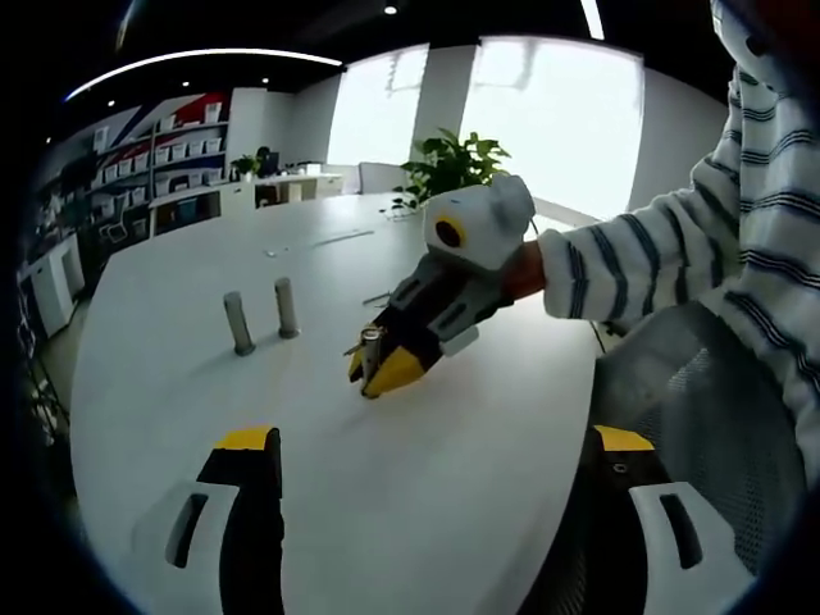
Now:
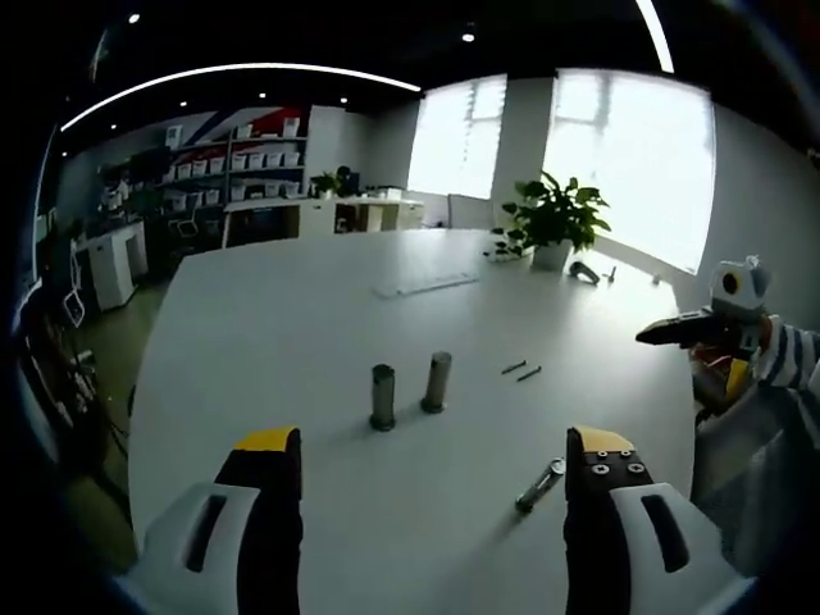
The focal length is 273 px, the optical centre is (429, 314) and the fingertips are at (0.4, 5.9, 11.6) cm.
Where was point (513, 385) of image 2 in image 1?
[369, 310]
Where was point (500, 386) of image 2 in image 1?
[357, 313]
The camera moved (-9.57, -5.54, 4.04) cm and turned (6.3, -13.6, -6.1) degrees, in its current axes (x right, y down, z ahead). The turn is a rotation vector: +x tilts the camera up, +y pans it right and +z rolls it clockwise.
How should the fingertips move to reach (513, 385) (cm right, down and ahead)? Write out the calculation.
Match in image 1: (369, 310)
Lens distortion: small
With the camera's turn undone = (369, 310) rotated by (-6.3, 13.6, 6.1) degrees = (434, 337)
Shift in x = 434 - 513 = -79 px
Pixels from centre = 434 - 429 = 5 px
Depth = (focal length * move right - pixels from centre * move ahead) / shift = (273 * (-9.57) - 5 * 4.04) / (-79) = (-2612.61 - 20.2) / (-79) = -2632.81 / (-79) = 33.3 cm
Right of the camera ~ 10.8 cm
Down from the camera ~ 9.1 cm
Offset = (right, down, depth) - fingertips = (10.8, 9.1, 33.3) - (0.4, 5.9, 11.6) = (10.4, 3.2, 21.7) cm
Would closing now pinch that exact spot? no
